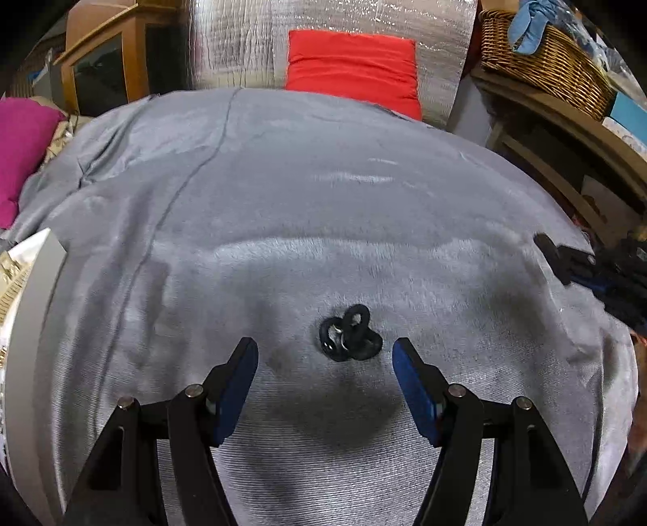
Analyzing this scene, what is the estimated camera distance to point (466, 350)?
139mm

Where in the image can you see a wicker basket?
(546,69)

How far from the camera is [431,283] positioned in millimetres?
171

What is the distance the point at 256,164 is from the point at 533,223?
15.79 inches

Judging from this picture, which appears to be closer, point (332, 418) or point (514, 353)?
point (332, 418)

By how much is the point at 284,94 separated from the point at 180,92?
254 millimetres

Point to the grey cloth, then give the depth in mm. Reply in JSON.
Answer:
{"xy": [324, 202], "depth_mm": 229}

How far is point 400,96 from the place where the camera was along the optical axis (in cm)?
53.7

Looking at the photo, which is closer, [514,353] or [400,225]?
[514,353]

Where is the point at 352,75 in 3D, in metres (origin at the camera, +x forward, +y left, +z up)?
(0.515, -0.082, 0.559)

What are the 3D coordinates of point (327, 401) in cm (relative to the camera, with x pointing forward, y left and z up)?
(12.0, -0.2, -6.6)

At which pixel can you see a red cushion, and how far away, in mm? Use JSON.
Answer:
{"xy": [352, 69], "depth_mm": 513}

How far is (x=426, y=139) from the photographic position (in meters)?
0.392

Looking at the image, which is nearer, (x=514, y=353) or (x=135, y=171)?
(x=514, y=353)

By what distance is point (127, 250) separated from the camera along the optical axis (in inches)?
6.84

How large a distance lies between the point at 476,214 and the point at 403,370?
23.3cm

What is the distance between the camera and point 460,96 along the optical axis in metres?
0.657

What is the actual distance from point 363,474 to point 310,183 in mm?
258

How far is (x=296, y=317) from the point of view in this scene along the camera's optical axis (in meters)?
0.153

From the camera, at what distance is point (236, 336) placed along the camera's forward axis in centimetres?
14.2

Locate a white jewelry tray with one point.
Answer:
[24,291]

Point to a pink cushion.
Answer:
(20, 150)
